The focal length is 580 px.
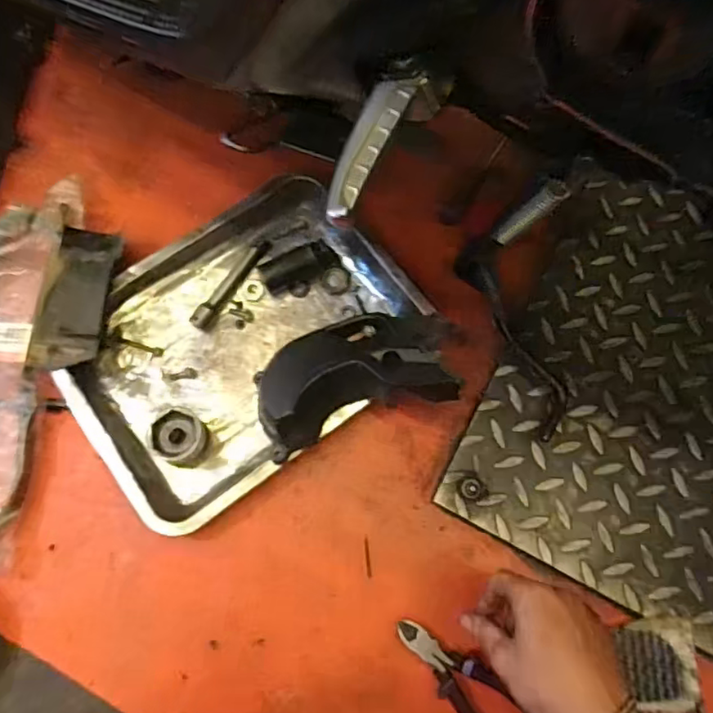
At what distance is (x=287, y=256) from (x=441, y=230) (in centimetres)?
18.8

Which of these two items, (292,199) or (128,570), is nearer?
(128,570)

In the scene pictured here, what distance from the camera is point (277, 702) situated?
53.7 cm

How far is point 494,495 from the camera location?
0.586m

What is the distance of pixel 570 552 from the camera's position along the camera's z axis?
22.49 inches

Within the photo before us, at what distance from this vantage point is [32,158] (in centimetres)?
68.5

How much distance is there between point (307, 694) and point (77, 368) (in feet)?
1.268

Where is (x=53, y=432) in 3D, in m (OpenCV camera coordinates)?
(-0.308, 0.078, 0.592)

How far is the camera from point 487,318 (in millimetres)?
630

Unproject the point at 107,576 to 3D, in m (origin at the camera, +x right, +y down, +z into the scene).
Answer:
(-0.241, 0.213, 0.564)

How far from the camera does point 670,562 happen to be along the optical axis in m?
0.569

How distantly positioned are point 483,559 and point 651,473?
195 mm

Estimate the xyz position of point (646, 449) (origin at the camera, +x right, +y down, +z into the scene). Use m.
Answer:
(0.297, 0.095, 0.597)

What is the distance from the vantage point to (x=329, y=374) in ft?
1.749

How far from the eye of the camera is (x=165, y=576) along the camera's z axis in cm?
56.4

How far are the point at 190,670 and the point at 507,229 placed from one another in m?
0.514

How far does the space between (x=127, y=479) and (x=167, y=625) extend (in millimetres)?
143

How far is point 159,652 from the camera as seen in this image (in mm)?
546

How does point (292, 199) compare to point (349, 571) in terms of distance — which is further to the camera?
point (292, 199)

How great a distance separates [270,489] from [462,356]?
0.806 ft
